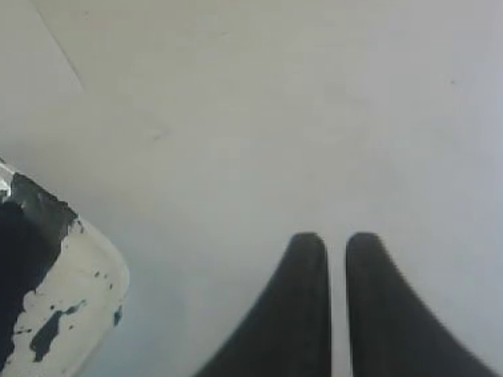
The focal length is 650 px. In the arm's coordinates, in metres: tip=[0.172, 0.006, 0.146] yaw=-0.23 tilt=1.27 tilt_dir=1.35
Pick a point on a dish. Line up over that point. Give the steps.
Dish: at (45, 311)
Going straight down, the gripper lands: below the image
Offset right in the image ≈ -0.130 m
Offset up in the image ≈ 0.108 m
Image right, in the arm's axes = (cos(yaw), sin(yaw)) = (cos(-0.23), sin(-0.23)) = (0.974, -0.228)
Image up, in the arm's axes = (-sin(yaw), cos(yaw)) = (0.228, 0.974)
Move = offset right * image right + offset up * image up = -0.130 * (0.974, -0.228) + 0.108 * (0.228, 0.974) = (-0.102, 0.135) m
Target = tip + move = (0.172, 0.006) + (-0.102, 0.135) = (0.070, 0.141) m
Distance to move = sqrt((-0.102)^2 + 0.135^2) = 0.169 m
Already lined up (within 0.02 m)? 0.169 >= 0.02, so no
